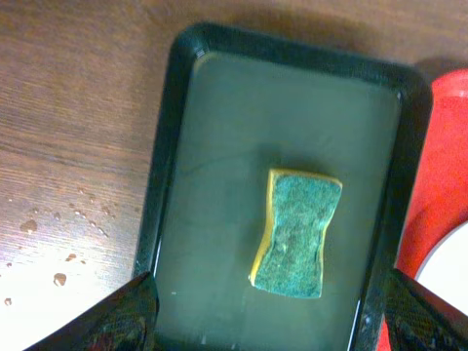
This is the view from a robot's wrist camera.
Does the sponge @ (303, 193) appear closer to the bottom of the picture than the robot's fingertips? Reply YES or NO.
NO.
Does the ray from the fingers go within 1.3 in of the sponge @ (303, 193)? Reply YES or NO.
NO.
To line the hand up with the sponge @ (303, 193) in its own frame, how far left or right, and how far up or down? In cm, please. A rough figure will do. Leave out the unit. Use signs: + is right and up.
2, -4
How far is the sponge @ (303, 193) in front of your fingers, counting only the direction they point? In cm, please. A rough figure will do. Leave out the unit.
14
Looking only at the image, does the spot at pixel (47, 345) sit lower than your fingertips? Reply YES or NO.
YES.
